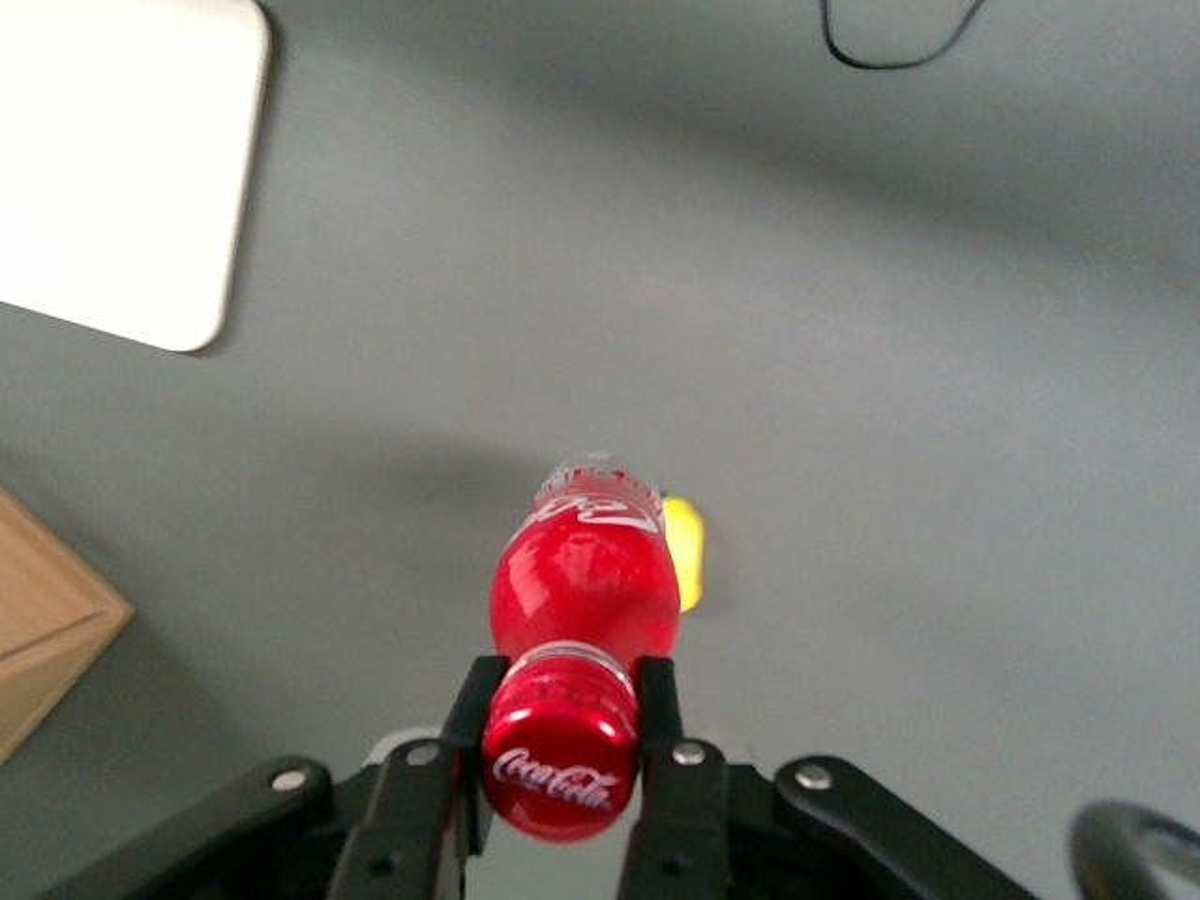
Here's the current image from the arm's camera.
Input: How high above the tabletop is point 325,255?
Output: 0.0cm.
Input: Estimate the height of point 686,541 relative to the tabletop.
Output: 3.8cm.
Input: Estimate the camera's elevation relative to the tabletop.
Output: 54.0cm.
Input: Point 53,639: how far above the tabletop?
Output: 8.4cm.
